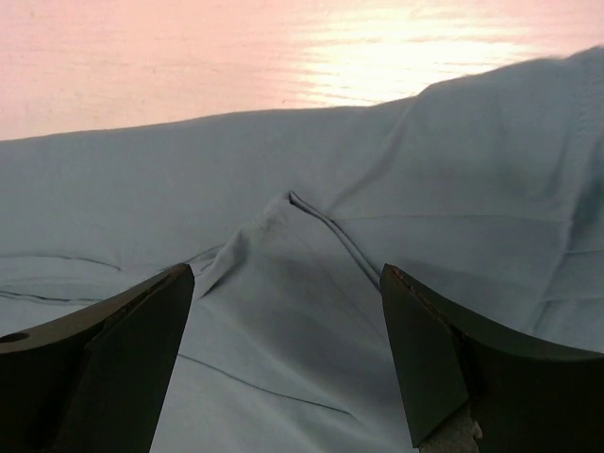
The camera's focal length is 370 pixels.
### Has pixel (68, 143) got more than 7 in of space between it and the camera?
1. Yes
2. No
1

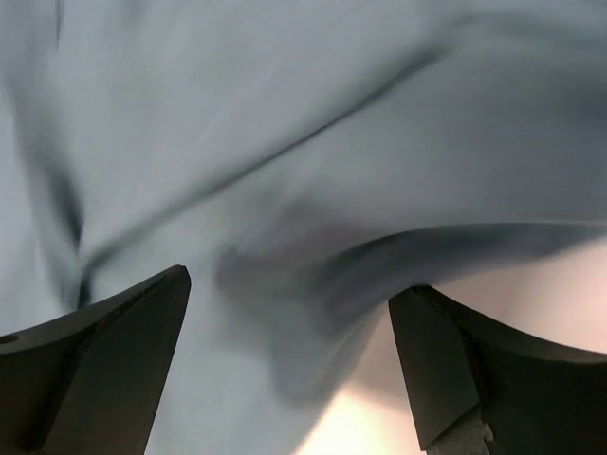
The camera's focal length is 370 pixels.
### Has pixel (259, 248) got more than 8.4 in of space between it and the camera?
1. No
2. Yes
1

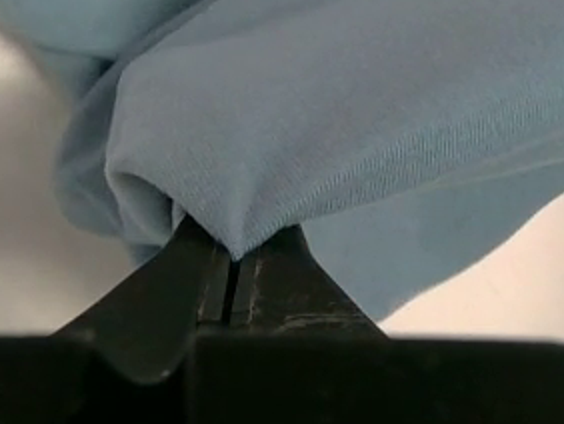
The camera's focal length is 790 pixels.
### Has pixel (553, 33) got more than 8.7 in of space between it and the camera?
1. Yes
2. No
2

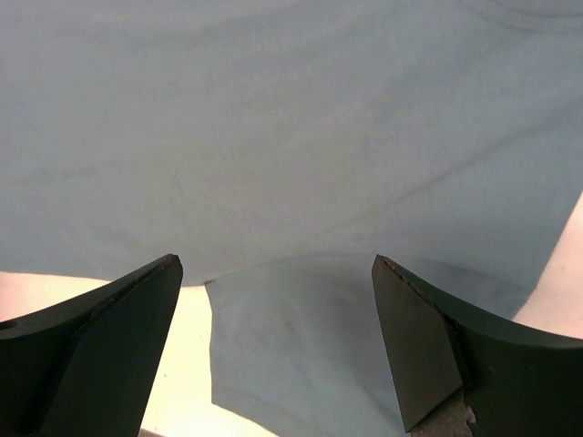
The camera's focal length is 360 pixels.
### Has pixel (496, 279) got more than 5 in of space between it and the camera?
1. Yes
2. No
1

